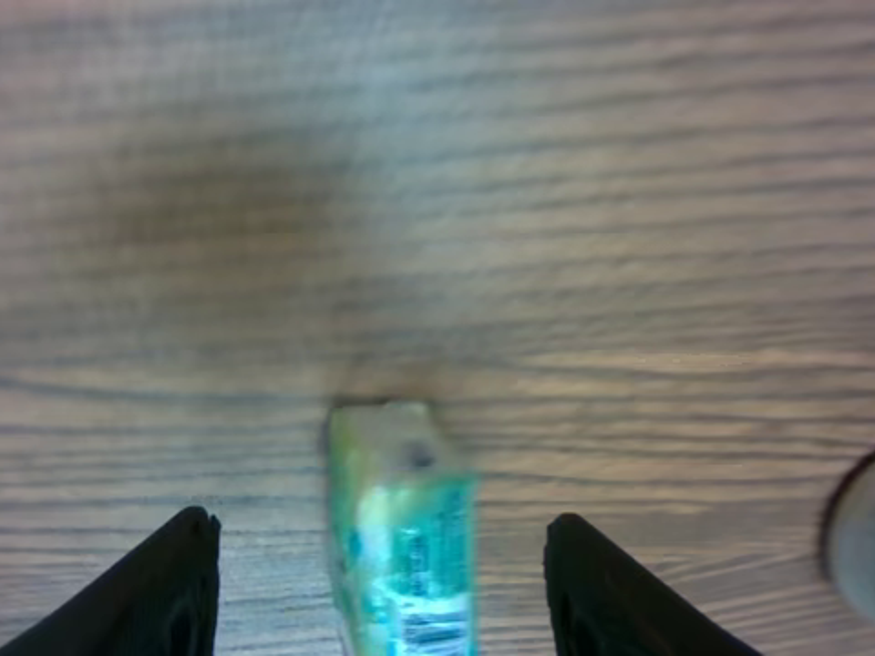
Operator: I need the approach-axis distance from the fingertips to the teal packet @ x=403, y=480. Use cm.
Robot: 2.5 cm
